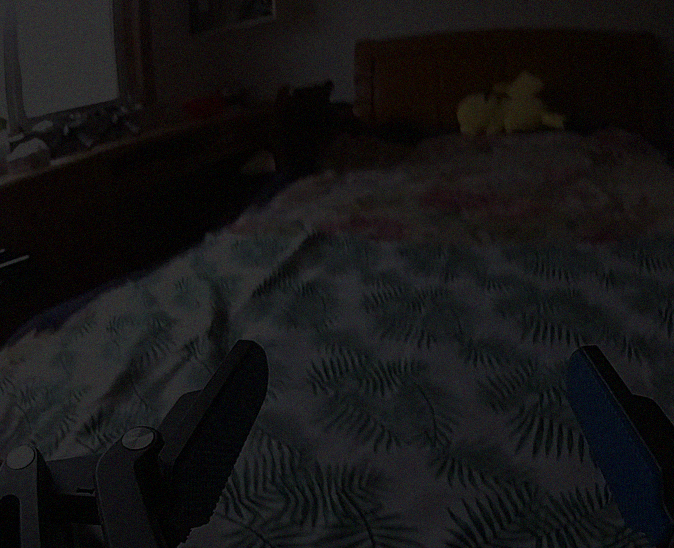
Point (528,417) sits 42.5cm from the camera.
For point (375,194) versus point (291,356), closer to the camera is point (291,356).
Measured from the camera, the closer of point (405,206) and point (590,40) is point (405,206).
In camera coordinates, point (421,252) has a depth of 88.0cm.
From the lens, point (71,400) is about 52.3cm away.
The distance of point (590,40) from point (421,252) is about 158.4cm.
